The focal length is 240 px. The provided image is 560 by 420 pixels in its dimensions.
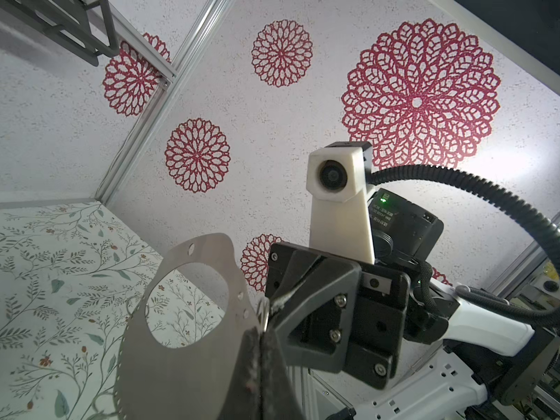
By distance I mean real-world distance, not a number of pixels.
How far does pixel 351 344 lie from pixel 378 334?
0.019 meters

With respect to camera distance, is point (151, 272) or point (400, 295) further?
point (151, 272)

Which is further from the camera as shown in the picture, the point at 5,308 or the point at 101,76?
the point at 101,76

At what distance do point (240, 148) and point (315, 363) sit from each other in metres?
0.618

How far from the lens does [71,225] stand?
1.657ft

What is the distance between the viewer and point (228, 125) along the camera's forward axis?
68.4 centimetres

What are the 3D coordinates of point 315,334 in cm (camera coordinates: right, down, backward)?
(2.2, 7.8, -16.0)

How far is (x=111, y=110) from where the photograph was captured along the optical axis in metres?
0.566

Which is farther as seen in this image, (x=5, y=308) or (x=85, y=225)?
(x=85, y=225)

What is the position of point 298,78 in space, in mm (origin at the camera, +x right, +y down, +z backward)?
(46, -343, -661)

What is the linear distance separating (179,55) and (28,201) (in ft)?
1.693

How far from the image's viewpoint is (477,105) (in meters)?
0.642

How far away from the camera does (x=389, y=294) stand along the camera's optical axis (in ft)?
0.552

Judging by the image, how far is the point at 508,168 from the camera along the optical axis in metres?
0.655

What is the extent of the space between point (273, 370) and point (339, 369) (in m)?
0.108

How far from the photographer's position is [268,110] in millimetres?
674

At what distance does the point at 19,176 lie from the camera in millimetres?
455

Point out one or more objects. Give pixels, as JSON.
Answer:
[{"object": "keyring", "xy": [180, 375]}]
